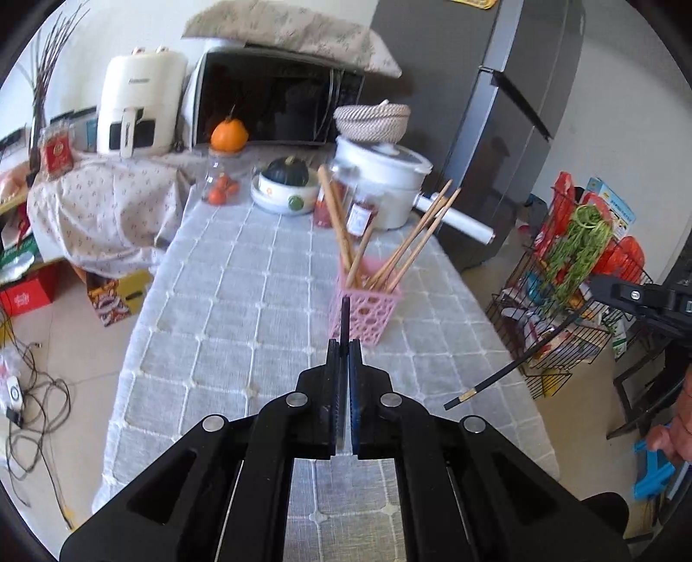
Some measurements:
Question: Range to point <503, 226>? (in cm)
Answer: 117.4 centimetres.

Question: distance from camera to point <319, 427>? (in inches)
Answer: 2.8 inches.

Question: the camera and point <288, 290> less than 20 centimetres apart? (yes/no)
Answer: No.

